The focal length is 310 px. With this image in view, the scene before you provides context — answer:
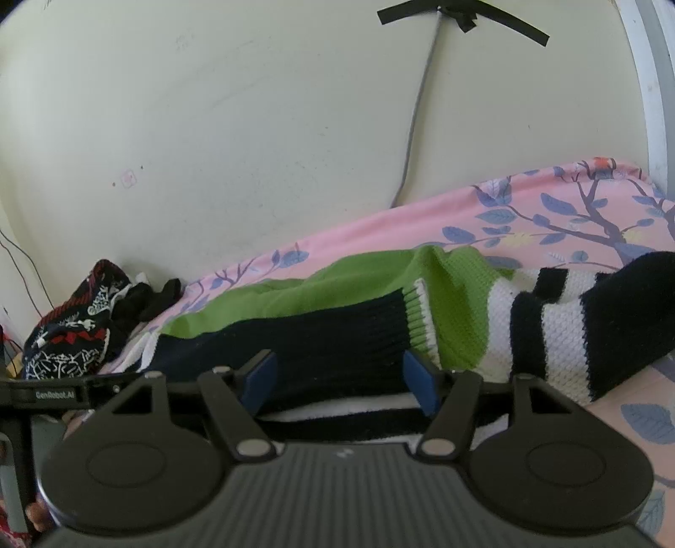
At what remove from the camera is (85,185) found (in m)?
0.394

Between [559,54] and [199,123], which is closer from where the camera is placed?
[559,54]

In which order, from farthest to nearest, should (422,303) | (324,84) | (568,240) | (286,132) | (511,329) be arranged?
(286,132) > (324,84) > (568,240) > (422,303) > (511,329)

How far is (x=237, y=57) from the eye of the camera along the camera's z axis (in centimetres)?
28.7

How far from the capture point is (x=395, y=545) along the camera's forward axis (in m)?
0.031

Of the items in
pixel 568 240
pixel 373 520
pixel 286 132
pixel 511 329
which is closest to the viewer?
pixel 373 520

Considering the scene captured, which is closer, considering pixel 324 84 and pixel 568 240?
pixel 568 240

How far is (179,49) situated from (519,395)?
0.468 m

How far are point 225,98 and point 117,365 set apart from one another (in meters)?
0.375

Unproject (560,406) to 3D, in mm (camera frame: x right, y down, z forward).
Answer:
(56, 33, 63)

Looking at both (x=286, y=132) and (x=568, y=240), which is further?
(x=286, y=132)

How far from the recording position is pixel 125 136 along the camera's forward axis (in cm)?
34.7

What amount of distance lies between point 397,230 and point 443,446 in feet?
1.035

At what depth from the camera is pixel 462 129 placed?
0.305 meters

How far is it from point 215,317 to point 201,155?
0.219 m

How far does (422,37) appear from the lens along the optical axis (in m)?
0.256

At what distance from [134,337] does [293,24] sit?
0.480 meters

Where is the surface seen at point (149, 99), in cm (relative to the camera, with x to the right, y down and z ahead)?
(-27.3, -24.7, 31.8)

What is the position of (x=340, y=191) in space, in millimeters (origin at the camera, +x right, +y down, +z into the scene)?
(-8, -104, 366)

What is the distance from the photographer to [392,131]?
1.049 feet

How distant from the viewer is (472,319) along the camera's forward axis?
17.3 cm

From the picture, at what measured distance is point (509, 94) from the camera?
272 mm

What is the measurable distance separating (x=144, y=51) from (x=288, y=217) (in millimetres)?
333
